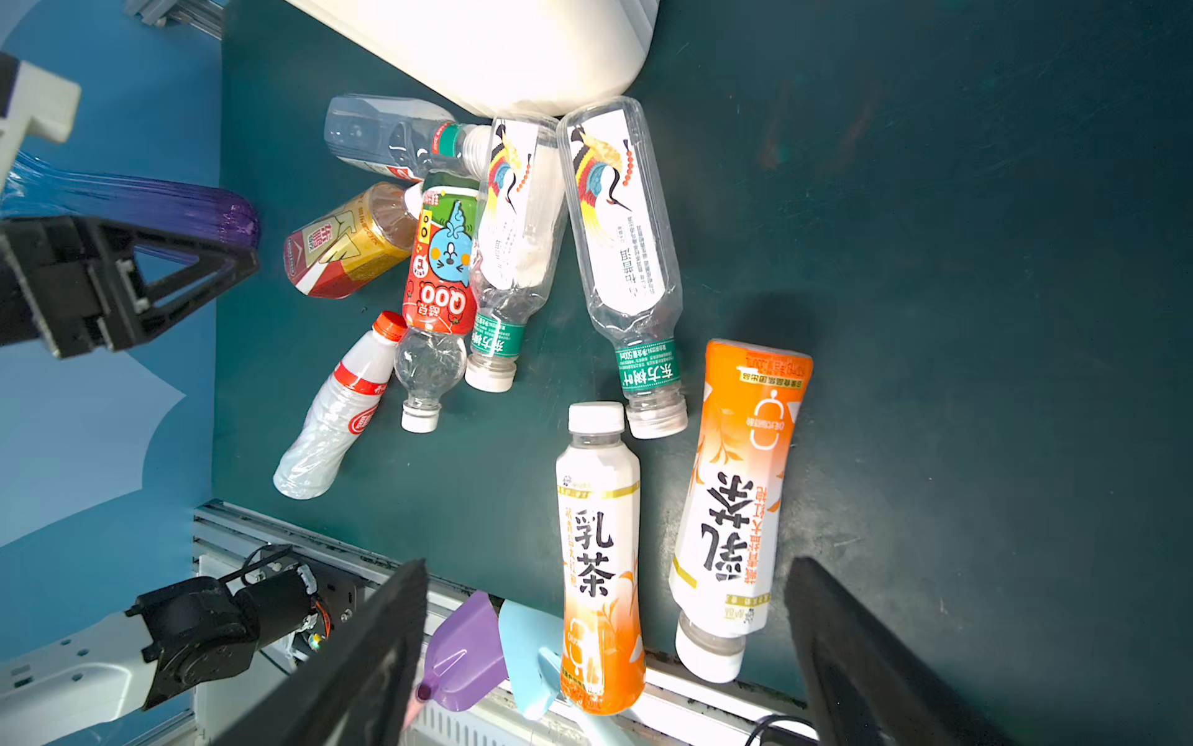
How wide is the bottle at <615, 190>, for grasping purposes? 61 millimetres
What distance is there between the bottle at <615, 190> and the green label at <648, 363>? 104 millimetres
